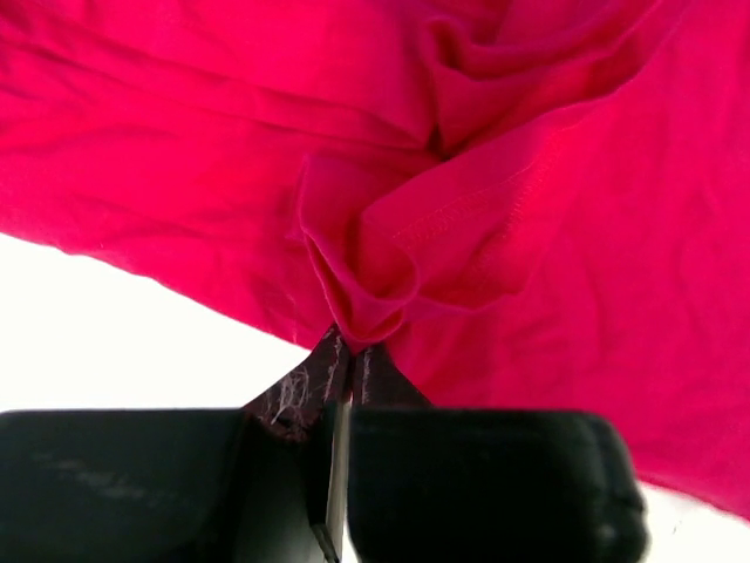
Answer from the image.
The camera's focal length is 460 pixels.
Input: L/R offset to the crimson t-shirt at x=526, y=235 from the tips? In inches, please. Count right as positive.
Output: 2.3
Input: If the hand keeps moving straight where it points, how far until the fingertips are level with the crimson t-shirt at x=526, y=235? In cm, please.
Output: 3.4
